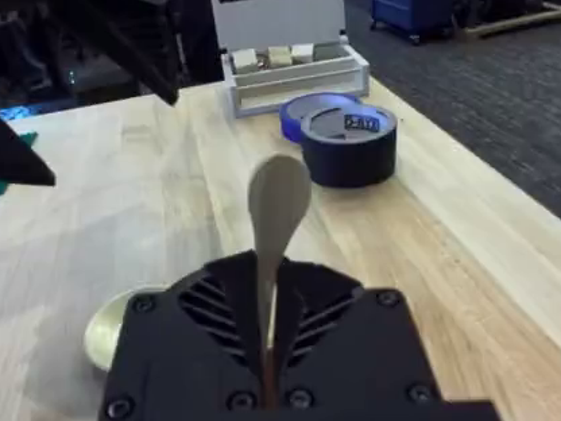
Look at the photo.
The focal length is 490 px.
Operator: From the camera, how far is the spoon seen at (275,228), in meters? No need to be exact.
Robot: Approximately 0.17 meters
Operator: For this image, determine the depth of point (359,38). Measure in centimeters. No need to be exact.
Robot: Approximately 387 centimeters
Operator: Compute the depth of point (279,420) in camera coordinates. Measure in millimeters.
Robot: Approximately 98 millimeters
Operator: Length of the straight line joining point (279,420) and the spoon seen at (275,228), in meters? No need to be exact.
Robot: Approximately 0.08 meters
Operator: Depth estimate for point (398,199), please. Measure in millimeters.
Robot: Approximately 451 millimeters
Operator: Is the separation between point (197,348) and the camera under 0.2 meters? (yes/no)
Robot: Yes
